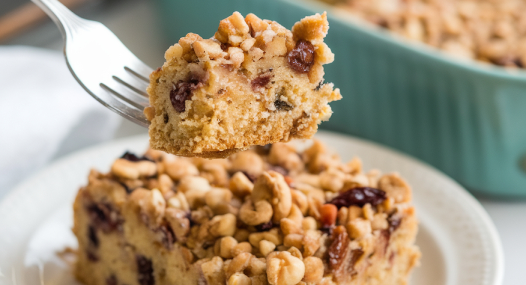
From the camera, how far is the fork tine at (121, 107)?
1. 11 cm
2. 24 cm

2. 24 cm

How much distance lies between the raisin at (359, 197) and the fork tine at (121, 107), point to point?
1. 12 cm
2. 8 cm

2. 8 cm

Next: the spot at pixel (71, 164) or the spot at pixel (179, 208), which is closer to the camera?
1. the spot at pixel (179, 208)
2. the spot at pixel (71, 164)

1. the spot at pixel (179, 208)

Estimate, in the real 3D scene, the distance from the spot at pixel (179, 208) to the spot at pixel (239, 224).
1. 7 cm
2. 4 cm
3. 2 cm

3. 2 cm

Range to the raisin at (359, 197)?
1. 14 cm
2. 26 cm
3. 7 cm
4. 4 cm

2. 26 cm

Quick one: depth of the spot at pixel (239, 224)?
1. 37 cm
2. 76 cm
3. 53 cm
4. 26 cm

4. 26 cm

